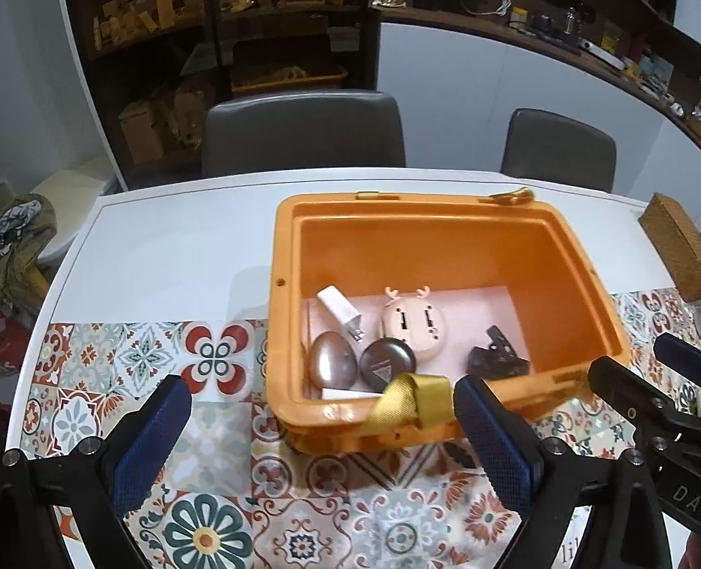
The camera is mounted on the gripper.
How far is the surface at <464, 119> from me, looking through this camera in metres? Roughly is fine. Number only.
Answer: 0.88
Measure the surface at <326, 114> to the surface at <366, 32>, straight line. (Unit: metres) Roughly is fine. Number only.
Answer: 0.43
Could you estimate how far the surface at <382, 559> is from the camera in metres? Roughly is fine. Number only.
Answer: 0.22
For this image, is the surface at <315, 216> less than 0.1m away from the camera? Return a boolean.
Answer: false
